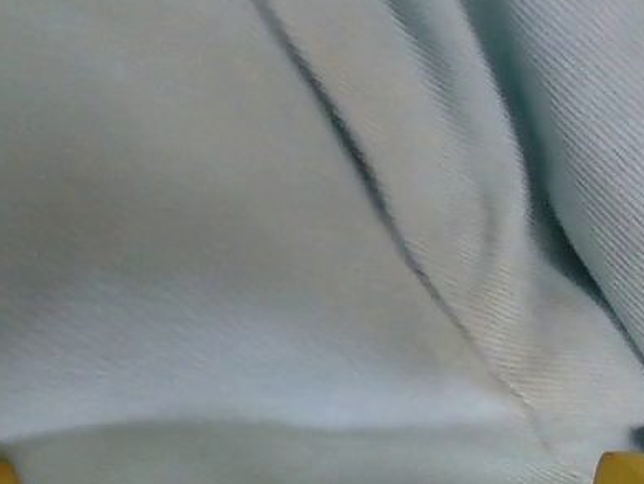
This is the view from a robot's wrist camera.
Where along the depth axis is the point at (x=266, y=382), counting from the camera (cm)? 11.9 cm
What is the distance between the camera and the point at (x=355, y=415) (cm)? 13.0 cm
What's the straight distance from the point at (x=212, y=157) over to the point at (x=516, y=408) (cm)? 9.3 cm
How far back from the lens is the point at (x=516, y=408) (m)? 0.153 m
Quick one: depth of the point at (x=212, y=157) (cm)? 11.6 cm
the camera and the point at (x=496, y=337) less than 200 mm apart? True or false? true
